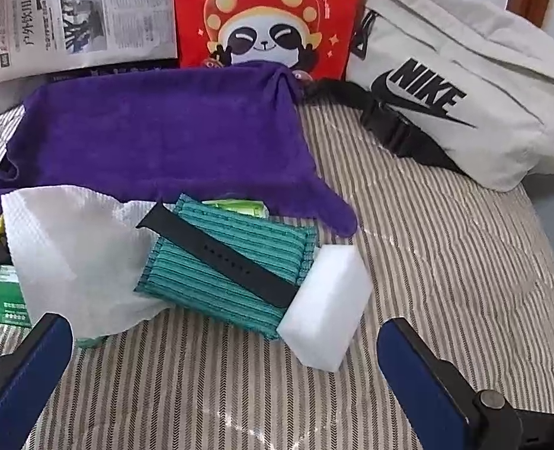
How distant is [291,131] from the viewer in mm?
383

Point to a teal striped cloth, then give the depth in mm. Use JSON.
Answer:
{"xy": [207, 287], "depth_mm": 256}

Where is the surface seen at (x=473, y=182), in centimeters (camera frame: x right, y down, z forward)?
(25.1, -5.1, 41.2)

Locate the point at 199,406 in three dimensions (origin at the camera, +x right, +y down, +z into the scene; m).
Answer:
(-0.051, 0.130, 0.233)

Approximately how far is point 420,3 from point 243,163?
0.952ft

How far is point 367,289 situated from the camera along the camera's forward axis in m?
0.28

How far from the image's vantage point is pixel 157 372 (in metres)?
0.24

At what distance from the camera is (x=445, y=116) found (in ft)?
1.26

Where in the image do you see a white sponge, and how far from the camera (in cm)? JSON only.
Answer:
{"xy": [329, 306], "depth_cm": 24.1}

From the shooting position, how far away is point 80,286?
0.686 ft

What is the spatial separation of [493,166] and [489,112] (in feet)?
0.22

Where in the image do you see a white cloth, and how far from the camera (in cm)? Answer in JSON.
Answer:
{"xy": [69, 250], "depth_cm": 21.0}

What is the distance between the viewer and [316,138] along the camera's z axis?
0.42 metres

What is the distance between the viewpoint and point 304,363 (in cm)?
25.6

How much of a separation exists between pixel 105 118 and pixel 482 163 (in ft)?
1.54

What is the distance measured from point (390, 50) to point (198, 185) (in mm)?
289

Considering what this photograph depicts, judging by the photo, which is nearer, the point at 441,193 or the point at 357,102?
the point at 441,193

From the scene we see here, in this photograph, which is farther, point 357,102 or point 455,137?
point 357,102

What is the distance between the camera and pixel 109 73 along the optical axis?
0.44 metres

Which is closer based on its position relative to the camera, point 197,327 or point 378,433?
point 378,433
